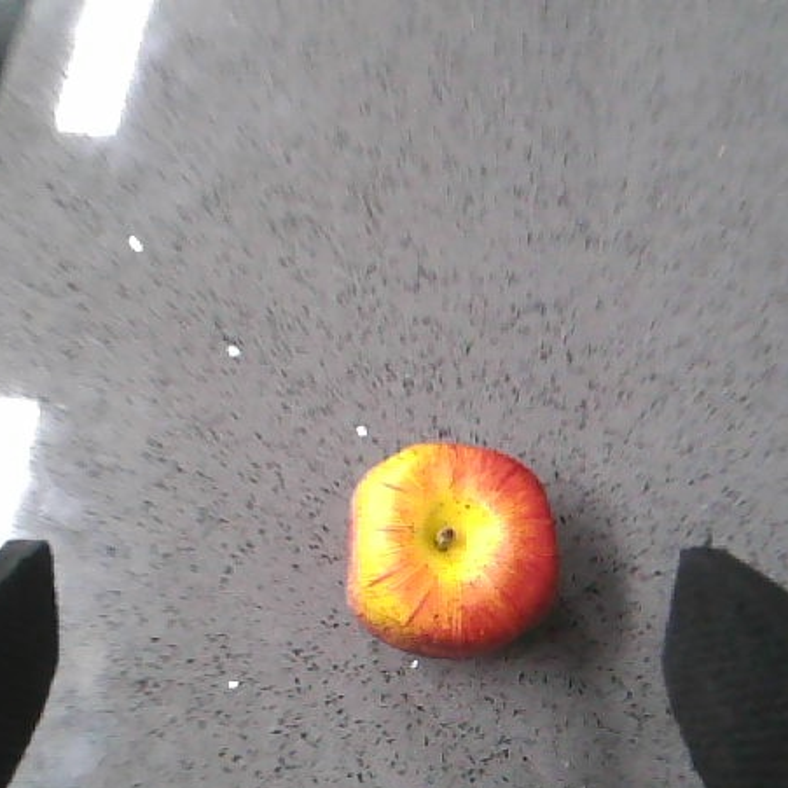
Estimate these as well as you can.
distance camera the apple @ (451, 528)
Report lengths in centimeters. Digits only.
26.7

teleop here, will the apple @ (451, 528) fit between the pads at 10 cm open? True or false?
true

